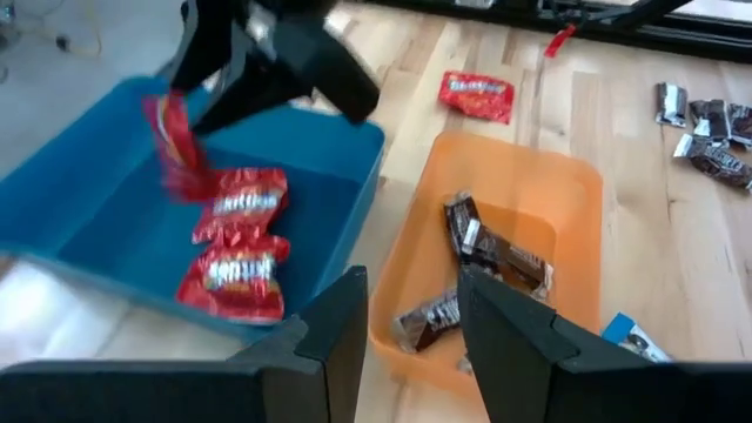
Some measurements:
Using a heat-style depth colormap where near is light and far is dark, would the red candy near (476,93) or the dark brown candy near (424,323) be the darker patch? Answer the dark brown candy near (424,323) or the red candy near (476,93).
Answer:
the red candy
Suppose a robot must pull the blue bin near (92,217), not push it, so it lines up with the image centre. Which side of the blue bin near (92,217) should the gripper hold, left or right?
Answer:
right
In a depth map from this camera where larger values mean farther, would the dark brown candy near (424,323) have a larger value than the red candy near (476,93)?
Answer:
no
If the arm reached for the image centre instead of the blue bin near (92,217), which way would it be off from the blue bin near (92,217), right or left?
Answer:
right
Would a small move of the gripper to the camera's right take it farther from the red candy near (476,93)?
Answer:
no
